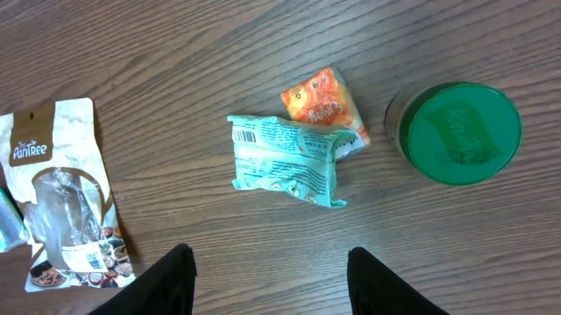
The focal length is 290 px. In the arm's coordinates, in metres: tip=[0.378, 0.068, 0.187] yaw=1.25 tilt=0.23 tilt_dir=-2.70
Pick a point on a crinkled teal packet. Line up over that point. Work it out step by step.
Crinkled teal packet: at (285, 157)
Going straight down, the gripper lands at: (308, 152)
Error right in the picture ~ -0.021 m
Error up in the picture ~ -0.007 m
Picture right, in the arm's axes = (cos(yaw), sin(yaw)) = (cos(1.25), sin(1.25)) = (0.315, 0.949)
Picture up, in the arm's axes = (-sin(yaw), cos(yaw)) = (-0.949, 0.315)
Move = error right * picture right + error up * picture up = -0.021 * (0.315, 0.949) + (-0.007) * (-0.949, 0.315) = (0.000, -0.022) m
Target = tip + move = (0.378, 0.068) + (0.000, -0.022) = (0.378, 0.046) m
Distance to move = sqrt(0.000**2 + (-0.022)**2) = 0.022 m
Lined up to begin with (within 0.02 m)? 0.022 >= 0.02, so no
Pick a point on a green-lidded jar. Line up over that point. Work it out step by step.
Green-lidded jar: at (460, 131)
Going straight down, the gripper lands at: (308, 152)
Error right in the picture ~ 0.097 m
Error up in the picture ~ 0.028 m
Picture right, in the arm's axes = (cos(yaw), sin(yaw)) = (cos(1.25), sin(1.25)) = (0.315, 0.949)
Picture up, in the arm's axes = (-sin(yaw), cos(yaw)) = (-0.949, 0.315)
Move = error right * picture right + error up * picture up = 0.097 * (0.315, 0.949) + 0.028 * (-0.949, 0.315) = (0.004, 0.101) m
Target = tip + move = (0.378, 0.068) + (0.004, 0.101) = (0.382, 0.169) m
Distance to move = sqrt(0.004**2 + 0.101**2) = 0.101 m
Lined up to begin with (within 0.02 m)? 0.101 >= 0.02, so no
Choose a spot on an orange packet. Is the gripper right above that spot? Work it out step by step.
Orange packet: at (323, 103)
Going straight down, the gripper lands at: (308, 152)
Error right in the picture ~ 0.011 m
Error up in the picture ~ 0.040 m
Picture right, in the arm's axes = (cos(yaw), sin(yaw)) = (cos(1.25), sin(1.25)) = (0.315, 0.949)
Picture up, in the arm's axes = (-sin(yaw), cos(yaw)) = (-0.949, 0.315)
Move = error right * picture right + error up * picture up = 0.011 * (0.315, 0.949) + 0.040 * (-0.949, 0.315) = (-0.034, 0.023) m
Target = tip + move = (0.378, 0.068) + (-0.034, 0.023) = (0.344, 0.091) m
Distance to move = sqrt((-0.034)**2 + 0.023**2) = 0.041 m
Lined up (within 0.02 m)? 0.041 >= 0.02, so no
